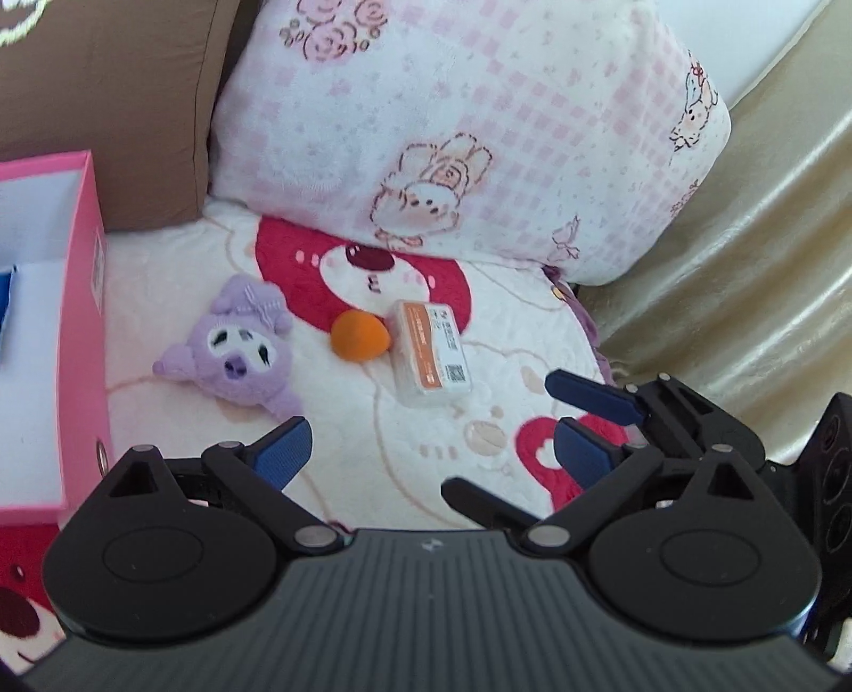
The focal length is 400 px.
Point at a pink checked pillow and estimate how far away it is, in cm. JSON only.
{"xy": [513, 133], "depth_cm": 33.5}
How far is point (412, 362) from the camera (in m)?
0.321
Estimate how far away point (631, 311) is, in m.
0.737
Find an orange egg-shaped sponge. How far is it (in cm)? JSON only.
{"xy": [359, 335], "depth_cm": 30.4}
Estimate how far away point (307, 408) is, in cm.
28.6
